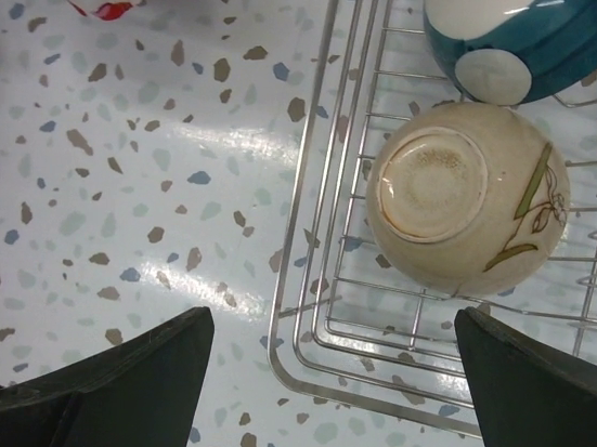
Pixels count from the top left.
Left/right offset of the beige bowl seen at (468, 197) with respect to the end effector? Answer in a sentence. The off-center distance of the beige bowl seen at (468, 197) from the gripper centerline is 6.5 centimeters to the right.
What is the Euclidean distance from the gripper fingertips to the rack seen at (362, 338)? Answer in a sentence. The Euclidean distance from the gripper fingertips to the rack is 19.0 centimeters.
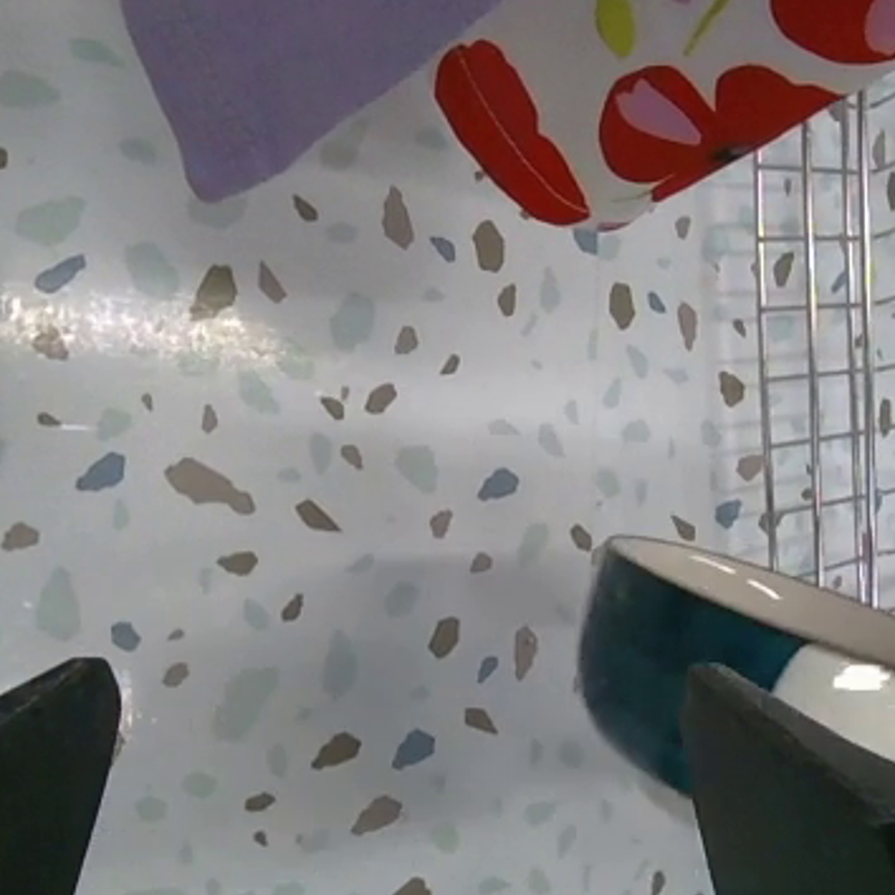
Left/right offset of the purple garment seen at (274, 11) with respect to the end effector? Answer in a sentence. The off-center distance of the purple garment from the gripper centerline is 1.9 centimeters to the left.
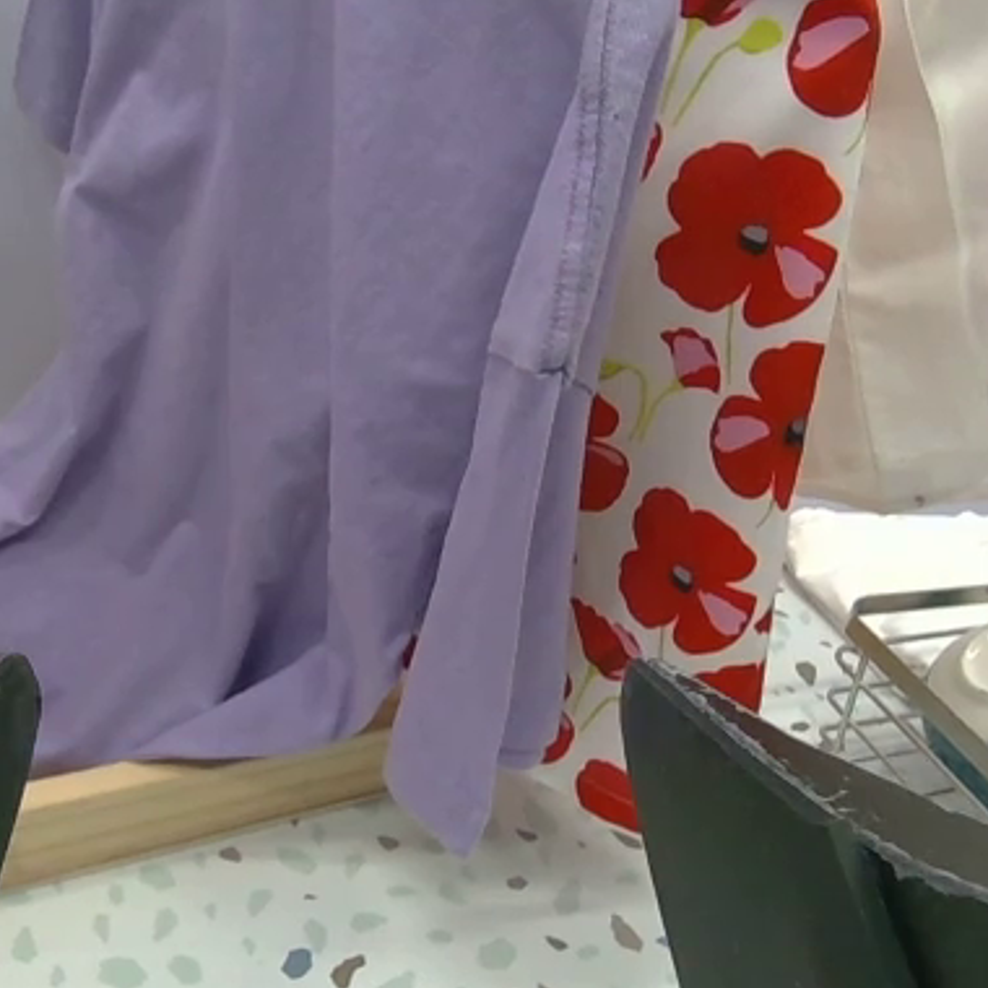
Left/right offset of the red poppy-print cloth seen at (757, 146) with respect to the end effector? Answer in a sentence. The off-center distance of the red poppy-print cloth from the gripper centerline is 12.9 centimeters to the right.
